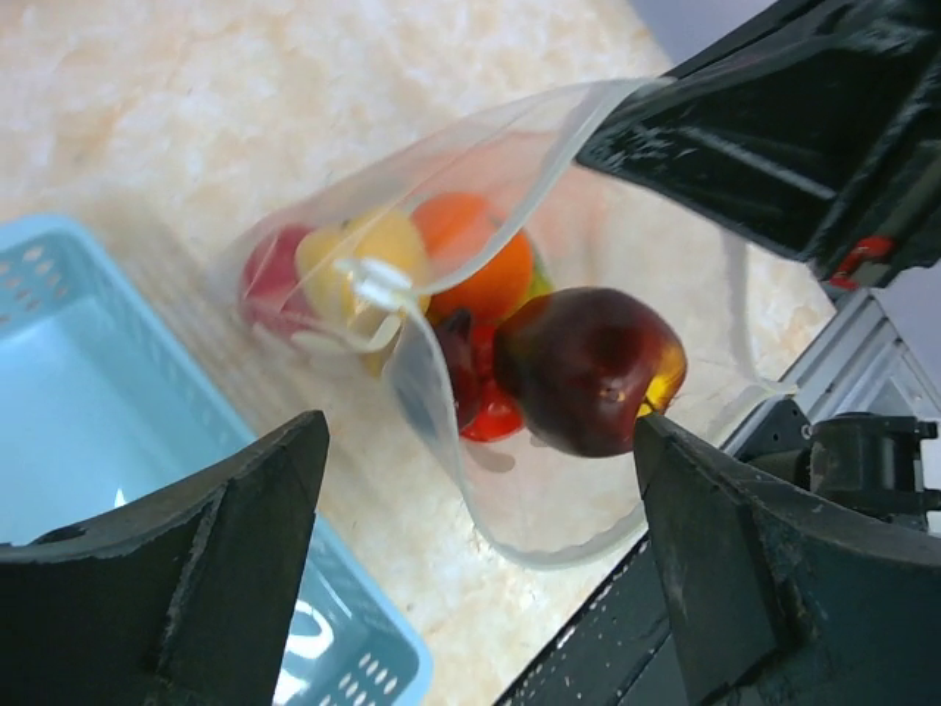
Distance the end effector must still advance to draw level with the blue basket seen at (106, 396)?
10.8 centimetres

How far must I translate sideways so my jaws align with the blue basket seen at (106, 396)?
left by 21.5 centimetres

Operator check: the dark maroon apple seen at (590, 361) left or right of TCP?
right

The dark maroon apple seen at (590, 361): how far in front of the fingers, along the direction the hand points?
6.4 centimetres

